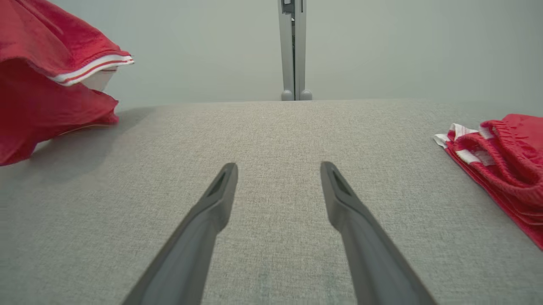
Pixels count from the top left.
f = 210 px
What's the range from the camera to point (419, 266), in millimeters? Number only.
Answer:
155
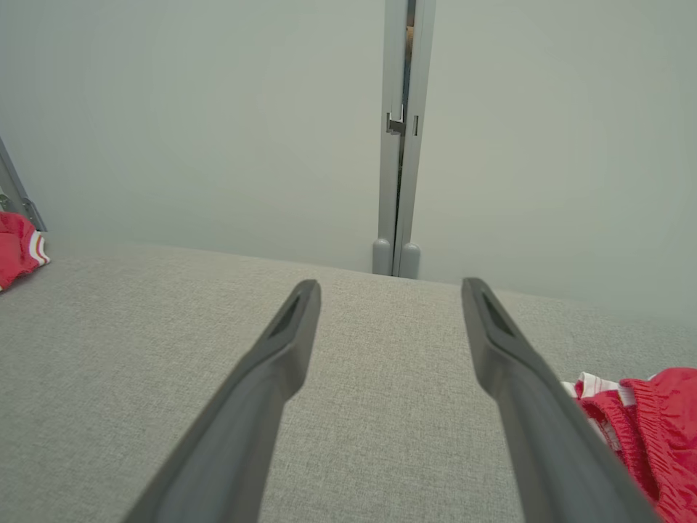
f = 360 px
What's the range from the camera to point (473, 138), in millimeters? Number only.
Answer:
638
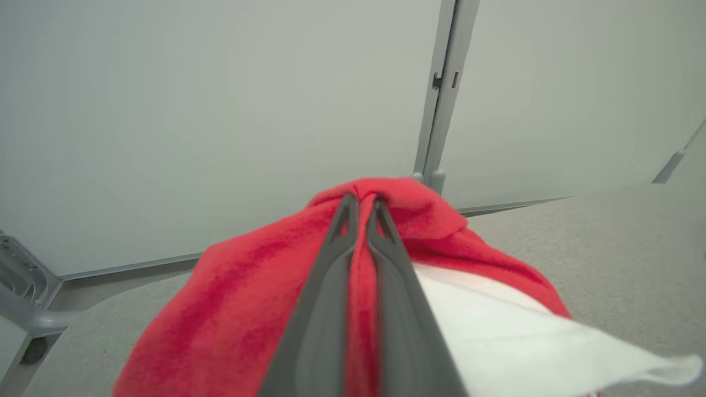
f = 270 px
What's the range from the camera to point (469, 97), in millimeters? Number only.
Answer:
633
